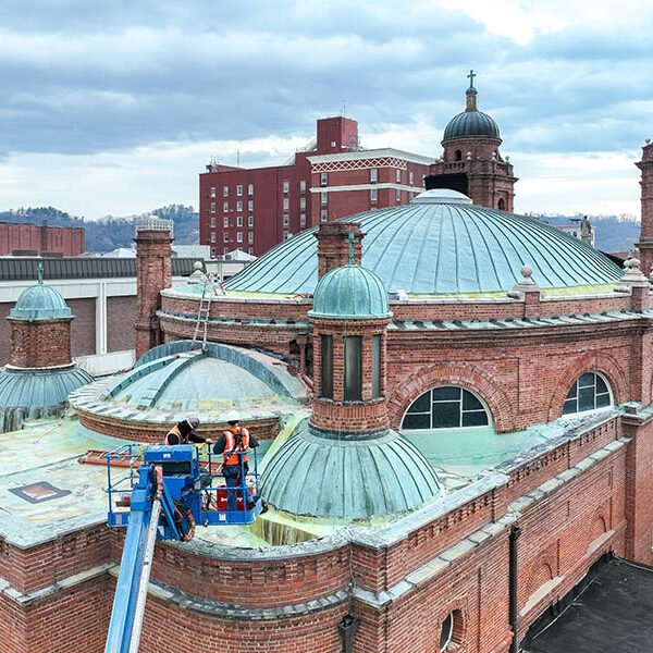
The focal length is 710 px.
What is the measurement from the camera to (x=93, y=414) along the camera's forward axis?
1842 cm

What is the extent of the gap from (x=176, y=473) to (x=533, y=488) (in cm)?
957

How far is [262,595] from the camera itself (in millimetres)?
11711

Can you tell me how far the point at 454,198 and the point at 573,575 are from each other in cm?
1489

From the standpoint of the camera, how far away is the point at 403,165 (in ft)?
258

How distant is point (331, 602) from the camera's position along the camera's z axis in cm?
1202

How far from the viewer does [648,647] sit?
55.6ft

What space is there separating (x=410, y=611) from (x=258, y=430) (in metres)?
6.55

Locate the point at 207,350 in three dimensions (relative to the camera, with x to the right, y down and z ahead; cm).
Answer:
(-351, 72, 2095)

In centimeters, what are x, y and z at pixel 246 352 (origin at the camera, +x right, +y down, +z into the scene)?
(-229, 73, 2039)

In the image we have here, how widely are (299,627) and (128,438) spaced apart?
7.89 meters

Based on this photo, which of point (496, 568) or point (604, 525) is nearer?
point (496, 568)

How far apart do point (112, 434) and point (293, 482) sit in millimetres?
6413

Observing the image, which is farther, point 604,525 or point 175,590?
point 604,525

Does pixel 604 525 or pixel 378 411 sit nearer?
pixel 378 411

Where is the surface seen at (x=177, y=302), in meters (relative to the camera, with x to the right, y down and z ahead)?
(-4.94, -0.81, 23.70)

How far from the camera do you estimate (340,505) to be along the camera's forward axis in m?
13.7

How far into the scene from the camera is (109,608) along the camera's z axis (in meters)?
13.6

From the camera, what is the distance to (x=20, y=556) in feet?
40.5

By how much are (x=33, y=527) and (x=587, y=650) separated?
42.3ft

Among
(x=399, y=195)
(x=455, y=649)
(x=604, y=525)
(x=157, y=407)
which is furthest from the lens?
(x=399, y=195)

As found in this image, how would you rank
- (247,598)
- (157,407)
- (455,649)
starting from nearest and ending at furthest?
(247,598) → (455,649) → (157,407)

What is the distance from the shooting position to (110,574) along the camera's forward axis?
13.4m
